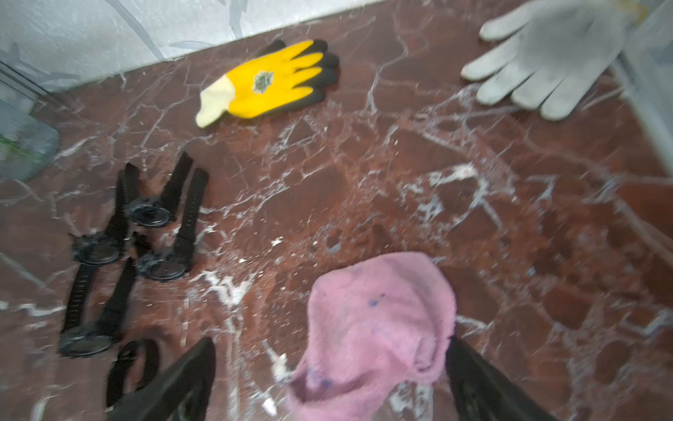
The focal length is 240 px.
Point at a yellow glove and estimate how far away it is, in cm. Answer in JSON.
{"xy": [277, 82], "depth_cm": 36.5}
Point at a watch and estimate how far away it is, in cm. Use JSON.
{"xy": [150, 211], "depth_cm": 32.6}
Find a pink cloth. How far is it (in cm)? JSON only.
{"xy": [382, 306], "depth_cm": 21.5}
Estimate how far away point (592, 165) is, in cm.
24.4
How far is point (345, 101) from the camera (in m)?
0.35
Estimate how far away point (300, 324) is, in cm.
26.0
